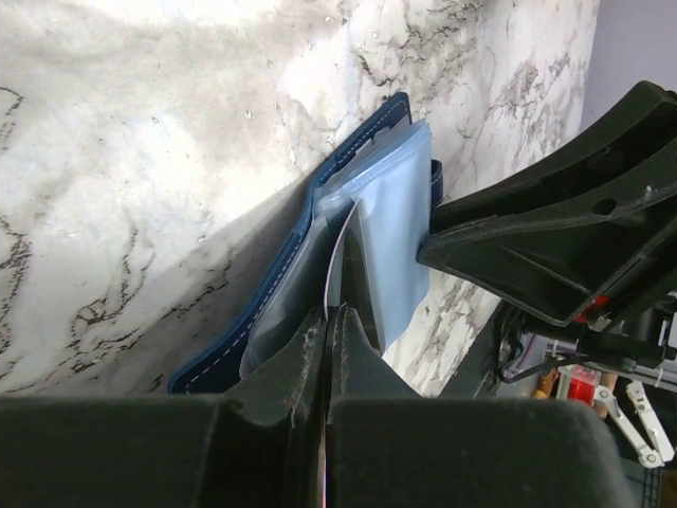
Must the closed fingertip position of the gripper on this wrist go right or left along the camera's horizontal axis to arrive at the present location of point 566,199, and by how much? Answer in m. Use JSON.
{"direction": "right", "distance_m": 0.098}

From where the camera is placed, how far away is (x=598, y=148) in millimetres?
197

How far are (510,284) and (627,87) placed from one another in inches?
23.06

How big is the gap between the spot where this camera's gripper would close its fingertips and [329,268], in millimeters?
18

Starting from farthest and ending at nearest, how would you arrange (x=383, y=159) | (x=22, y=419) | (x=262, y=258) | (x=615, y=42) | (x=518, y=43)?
(x=615, y=42) > (x=518, y=43) > (x=383, y=159) > (x=262, y=258) > (x=22, y=419)

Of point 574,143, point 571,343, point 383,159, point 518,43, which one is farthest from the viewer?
point 571,343

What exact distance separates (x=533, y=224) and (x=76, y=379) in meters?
0.172

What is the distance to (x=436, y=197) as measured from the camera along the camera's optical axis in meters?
0.239

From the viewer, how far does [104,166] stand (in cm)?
10.2

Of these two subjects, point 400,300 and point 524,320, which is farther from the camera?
point 524,320

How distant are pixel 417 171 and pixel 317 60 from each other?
6.1cm

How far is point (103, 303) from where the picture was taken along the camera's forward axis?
10.8 cm

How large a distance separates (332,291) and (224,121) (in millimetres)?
66

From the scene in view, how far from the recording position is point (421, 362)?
300 mm

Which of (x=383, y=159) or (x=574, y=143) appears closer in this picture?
(x=383, y=159)

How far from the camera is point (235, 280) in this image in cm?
14.2

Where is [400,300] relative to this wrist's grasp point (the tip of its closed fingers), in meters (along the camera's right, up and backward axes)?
(0.031, -0.001, -0.066)

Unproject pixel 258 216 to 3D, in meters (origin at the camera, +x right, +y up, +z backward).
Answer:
(-0.025, 0.012, -0.144)

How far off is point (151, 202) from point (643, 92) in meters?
0.202

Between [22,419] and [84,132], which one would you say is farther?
[84,132]

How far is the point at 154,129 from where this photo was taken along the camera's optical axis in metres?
0.110

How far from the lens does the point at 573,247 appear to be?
0.201m

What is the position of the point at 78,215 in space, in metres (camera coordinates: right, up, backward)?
(-0.055, 0.008, -0.099)

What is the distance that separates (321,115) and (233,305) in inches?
2.79

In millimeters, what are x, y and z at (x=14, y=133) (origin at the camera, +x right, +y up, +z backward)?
(-60, 22, -87)

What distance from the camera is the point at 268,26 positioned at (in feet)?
0.433

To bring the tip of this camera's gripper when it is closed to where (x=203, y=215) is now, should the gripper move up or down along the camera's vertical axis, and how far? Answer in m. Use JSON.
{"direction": "up", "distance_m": 0.031}
